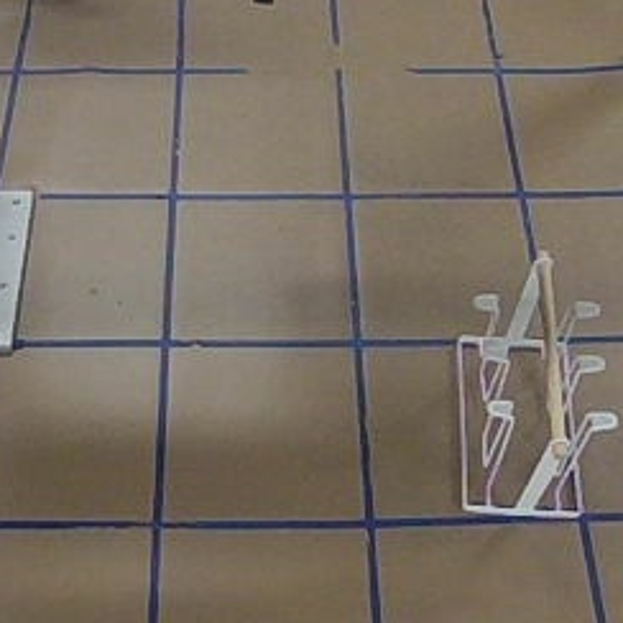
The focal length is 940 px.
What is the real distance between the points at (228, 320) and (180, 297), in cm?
7.4
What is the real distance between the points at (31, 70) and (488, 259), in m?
0.737
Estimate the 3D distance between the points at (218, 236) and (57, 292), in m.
0.226
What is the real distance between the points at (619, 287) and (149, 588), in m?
0.707
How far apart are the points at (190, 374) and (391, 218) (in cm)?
35.7
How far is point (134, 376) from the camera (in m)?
1.154
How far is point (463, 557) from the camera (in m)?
1.038
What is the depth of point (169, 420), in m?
1.126
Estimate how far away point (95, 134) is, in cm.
135.3
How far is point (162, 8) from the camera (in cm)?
149.3
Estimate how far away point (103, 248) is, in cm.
125.9
